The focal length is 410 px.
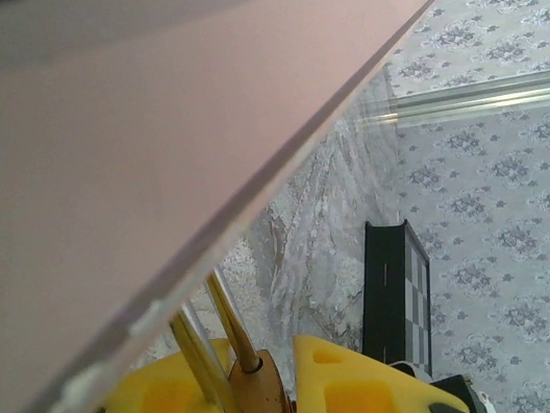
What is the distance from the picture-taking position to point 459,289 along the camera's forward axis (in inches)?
24.96

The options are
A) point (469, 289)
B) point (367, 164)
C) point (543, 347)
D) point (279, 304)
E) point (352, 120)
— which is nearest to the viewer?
point (279, 304)

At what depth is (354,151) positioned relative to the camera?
421 mm

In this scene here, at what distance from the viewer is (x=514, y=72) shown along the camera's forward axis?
660 millimetres

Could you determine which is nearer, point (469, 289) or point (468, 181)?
point (469, 289)

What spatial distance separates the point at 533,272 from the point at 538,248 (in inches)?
1.43

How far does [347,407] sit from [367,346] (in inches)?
13.63

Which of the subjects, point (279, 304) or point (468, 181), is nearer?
point (279, 304)

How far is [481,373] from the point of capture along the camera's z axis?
1.919 ft

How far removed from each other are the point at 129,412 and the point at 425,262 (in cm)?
52.6

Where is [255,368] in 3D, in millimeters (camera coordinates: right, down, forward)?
(-4, 33, 83)

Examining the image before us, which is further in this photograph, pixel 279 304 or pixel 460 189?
pixel 460 189

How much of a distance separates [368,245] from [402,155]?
36.7 cm

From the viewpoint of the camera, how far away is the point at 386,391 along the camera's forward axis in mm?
70

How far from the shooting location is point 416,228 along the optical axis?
0.692 metres

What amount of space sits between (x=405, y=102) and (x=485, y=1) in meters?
0.228

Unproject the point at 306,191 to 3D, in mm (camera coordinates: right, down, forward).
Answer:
(23, -11, 296)

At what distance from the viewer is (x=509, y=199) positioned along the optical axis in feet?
2.114

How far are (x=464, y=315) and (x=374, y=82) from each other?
369mm

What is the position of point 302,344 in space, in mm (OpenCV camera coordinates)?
(6, 28, 83)

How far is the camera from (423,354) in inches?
18.63

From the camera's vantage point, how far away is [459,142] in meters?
0.708

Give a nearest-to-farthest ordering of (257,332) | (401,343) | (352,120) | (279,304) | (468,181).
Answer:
(257,332)
(279,304)
(401,343)
(352,120)
(468,181)
